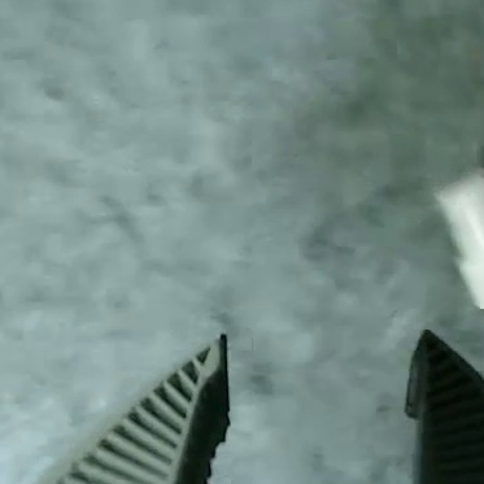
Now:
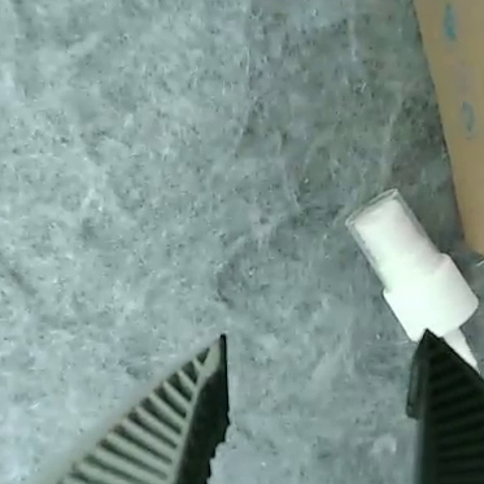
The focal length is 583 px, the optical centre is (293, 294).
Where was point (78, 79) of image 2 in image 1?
[206, 49]
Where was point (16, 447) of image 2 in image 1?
[113, 378]
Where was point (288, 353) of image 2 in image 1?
[368, 313]
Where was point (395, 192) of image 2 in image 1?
[482, 170]
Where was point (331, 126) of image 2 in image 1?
[430, 110]
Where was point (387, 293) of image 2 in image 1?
[463, 265]
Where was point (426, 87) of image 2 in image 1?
out of view
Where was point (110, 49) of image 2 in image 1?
[238, 24]
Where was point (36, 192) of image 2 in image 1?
[157, 149]
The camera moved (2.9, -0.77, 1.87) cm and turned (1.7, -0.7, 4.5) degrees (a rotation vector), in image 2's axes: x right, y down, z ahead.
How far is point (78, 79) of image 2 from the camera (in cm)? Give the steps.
In image 1: (206, 49)
Lens distortion: small
With the camera's turn undone = (206, 49) rotated by (-1.7, 0.7, -4.5) degrees = (196, 77)
Disparity in x = 196 − 78 = 118 px
Pixels from centre = 196 − 293 = -97 px
Depth = (focal length × move right − pixels from centre × move ahead) ÷ disparity = (583 × 2.9 − (-97) × 1.87) ÷ 118 = (1690.7 − (-181.39)) ÷ 118 = 1872.09 ÷ 118 = 15.9 cm
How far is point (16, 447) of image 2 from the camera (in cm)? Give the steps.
In image 1: (113, 378)
Lens distortion: small
With the camera's turn undone = (113, 378) rotated by (-1.7, 0.7, -4.5) degrees = (128, 409)
Disparity in x = 128 − 16 = 112 px
Pixels from centre = 128 − 293 = -165 px
Depth = (focal length × move right − pixels from centre × move ahead) ÷ disparity = (583 × 2.9 − (-165) × 1.87) ÷ 112 = (1690.7 − (-308.55)) ÷ 112 = 1999.25 ÷ 112 = 17.9 cm
